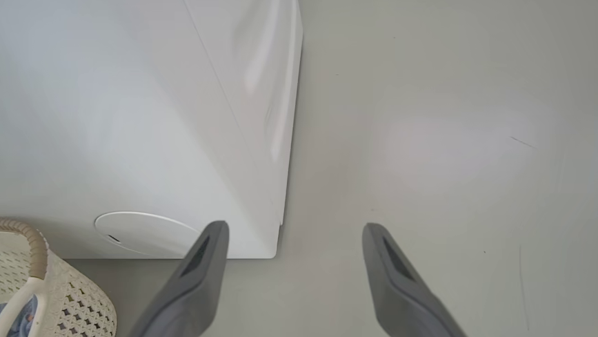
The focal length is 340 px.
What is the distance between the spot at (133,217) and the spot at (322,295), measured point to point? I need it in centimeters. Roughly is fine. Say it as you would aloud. Nineteen centimetres
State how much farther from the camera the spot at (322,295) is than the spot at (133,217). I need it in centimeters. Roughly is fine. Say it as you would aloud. Five centimetres
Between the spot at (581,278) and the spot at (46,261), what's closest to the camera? The spot at (46,261)
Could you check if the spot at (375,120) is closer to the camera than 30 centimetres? No
